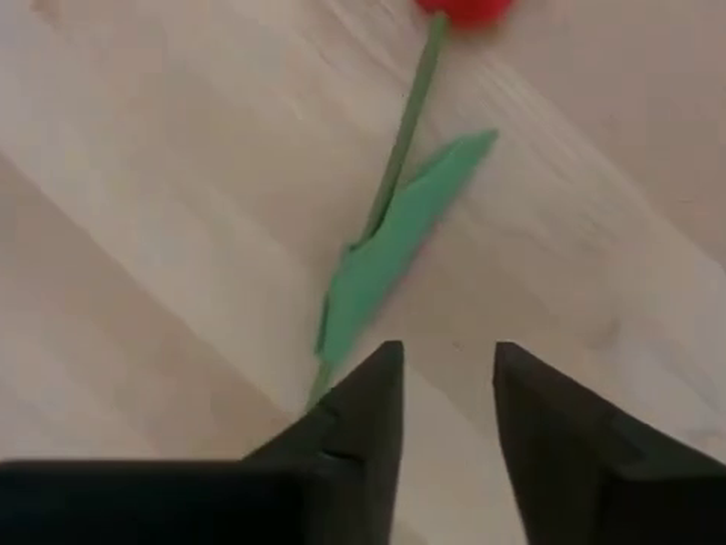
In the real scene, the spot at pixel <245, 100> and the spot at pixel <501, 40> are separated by 3.3 in, point to point.
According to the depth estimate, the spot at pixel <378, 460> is 2.6 in from the camera.
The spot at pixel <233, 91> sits 6.4 in from the camera.
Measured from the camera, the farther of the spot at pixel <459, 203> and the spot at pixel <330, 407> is the spot at pixel <459, 203>.
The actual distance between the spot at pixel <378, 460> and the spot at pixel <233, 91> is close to 5.3 in.
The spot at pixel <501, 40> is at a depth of 5.7 in.
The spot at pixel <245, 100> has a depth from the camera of 6.4 in.
